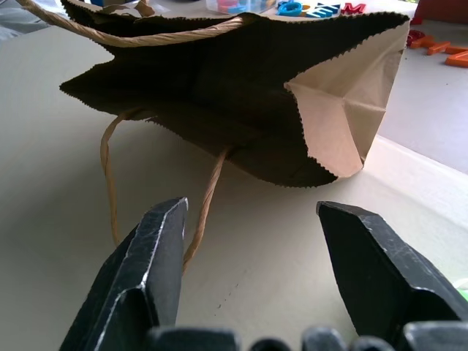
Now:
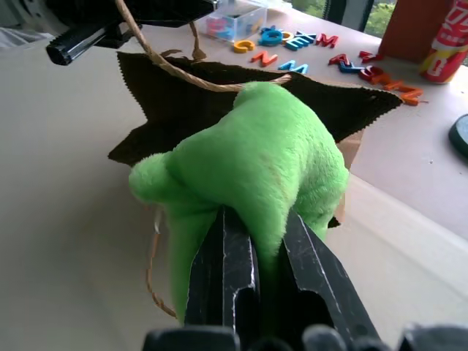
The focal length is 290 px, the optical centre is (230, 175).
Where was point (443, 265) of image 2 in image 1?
out of view
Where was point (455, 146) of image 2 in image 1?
out of view
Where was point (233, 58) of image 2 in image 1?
hidden
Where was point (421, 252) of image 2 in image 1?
out of view
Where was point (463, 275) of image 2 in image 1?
out of view
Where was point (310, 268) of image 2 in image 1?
on the gripper
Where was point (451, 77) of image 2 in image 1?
out of view
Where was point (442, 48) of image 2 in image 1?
out of view
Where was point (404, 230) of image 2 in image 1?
out of view
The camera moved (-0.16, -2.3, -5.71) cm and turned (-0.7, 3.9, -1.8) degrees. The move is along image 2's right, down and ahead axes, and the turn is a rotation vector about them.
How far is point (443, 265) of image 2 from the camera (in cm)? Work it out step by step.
Same point in image 1: out of view, so can't triangulate
Estimated depth ~ 24.5 cm
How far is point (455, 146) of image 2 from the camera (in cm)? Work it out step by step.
Same point in image 1: out of view, so can't triangulate
Estimated depth ~ 35.2 cm
